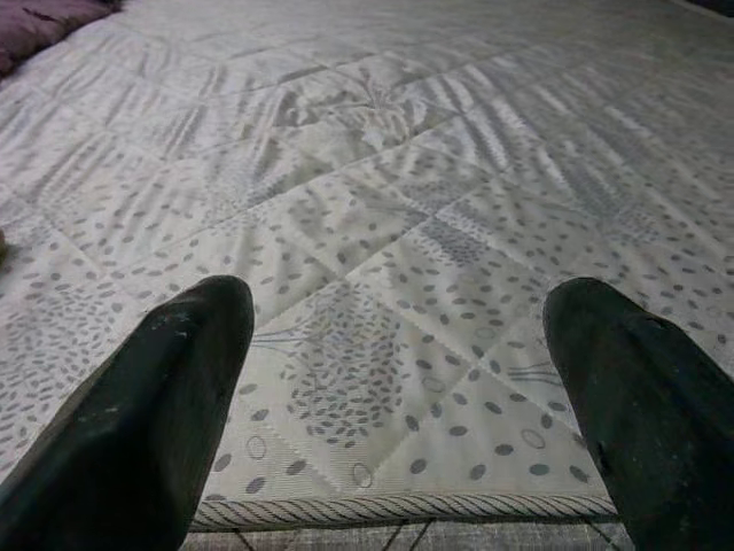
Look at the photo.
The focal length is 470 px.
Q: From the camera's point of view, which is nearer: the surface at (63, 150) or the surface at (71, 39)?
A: surface at (63, 150)
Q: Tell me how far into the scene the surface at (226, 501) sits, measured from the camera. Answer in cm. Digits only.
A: 18.9
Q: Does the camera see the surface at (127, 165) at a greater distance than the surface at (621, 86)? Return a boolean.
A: False
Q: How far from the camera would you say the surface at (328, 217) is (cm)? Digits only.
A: 34.1
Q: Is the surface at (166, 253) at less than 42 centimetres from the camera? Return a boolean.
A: True
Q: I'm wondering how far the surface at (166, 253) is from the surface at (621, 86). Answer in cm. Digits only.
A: 62.0
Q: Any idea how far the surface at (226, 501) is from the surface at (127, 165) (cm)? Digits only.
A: 29.3
